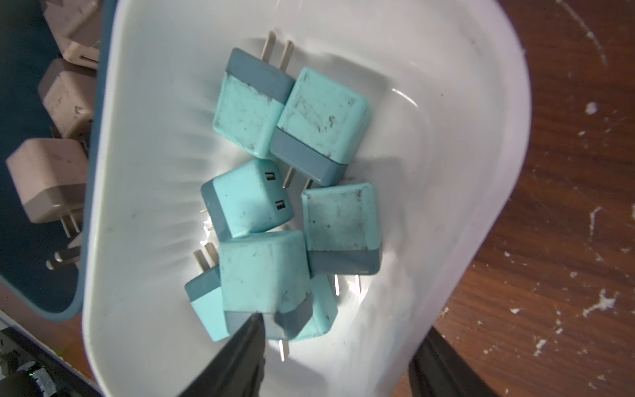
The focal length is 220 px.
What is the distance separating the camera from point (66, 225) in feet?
0.514

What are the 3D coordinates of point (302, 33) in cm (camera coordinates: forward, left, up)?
(12.5, 1.1, 8.7)

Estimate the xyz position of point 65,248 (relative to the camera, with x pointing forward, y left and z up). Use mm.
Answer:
(167, 193, -34)

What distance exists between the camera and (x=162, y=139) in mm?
124

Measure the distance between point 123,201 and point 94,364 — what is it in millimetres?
87

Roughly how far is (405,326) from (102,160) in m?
0.147

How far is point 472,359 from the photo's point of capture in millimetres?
137

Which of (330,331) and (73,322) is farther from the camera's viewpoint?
(73,322)

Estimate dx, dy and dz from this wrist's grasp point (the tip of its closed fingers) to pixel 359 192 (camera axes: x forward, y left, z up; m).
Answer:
(0.014, -0.013, 0.054)

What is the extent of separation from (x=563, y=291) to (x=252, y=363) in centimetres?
15.9

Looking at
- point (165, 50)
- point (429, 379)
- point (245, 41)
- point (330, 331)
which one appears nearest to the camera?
point (429, 379)

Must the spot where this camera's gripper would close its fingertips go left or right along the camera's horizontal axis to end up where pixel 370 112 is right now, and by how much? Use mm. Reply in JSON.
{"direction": "right", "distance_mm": 20}

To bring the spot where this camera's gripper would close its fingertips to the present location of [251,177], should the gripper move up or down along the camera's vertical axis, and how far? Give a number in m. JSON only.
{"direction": "up", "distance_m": 0.062}

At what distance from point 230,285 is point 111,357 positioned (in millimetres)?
91

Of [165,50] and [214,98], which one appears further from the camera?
[214,98]

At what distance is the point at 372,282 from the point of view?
0.145 m

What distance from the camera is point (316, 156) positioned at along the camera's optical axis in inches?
4.36

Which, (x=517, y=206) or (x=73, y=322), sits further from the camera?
(x=73, y=322)

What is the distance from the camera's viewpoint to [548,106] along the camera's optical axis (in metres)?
0.110

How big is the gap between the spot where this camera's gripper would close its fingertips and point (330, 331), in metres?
0.075

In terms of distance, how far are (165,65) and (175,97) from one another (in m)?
0.015

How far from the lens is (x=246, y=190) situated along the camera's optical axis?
0.123 metres

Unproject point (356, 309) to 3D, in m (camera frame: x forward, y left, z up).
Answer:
(0.151, -0.023, -0.070)

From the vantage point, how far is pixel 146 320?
145mm

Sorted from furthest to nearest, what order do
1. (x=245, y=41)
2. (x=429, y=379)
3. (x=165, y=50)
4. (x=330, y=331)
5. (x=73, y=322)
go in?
(x=73, y=322)
(x=330, y=331)
(x=245, y=41)
(x=165, y=50)
(x=429, y=379)

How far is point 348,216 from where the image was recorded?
0.111m

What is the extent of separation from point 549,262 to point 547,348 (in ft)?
0.155
